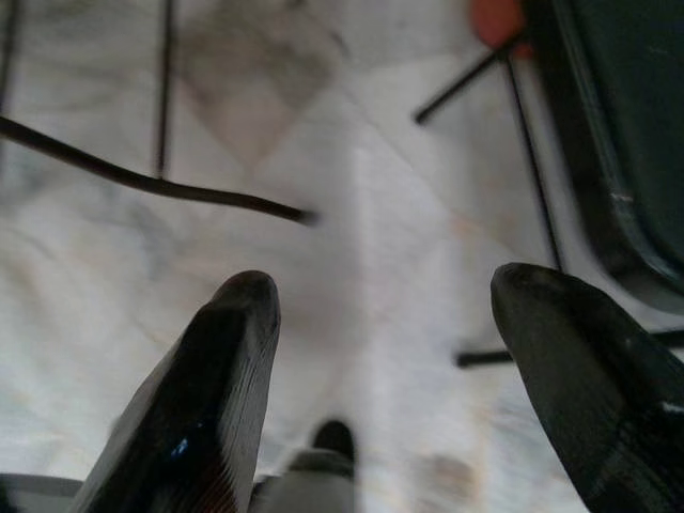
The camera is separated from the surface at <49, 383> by 25.7 in.
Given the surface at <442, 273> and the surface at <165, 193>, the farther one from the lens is the surface at <442, 273>.
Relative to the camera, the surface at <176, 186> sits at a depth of 23.0 in.
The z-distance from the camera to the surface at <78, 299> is 27.2 in.
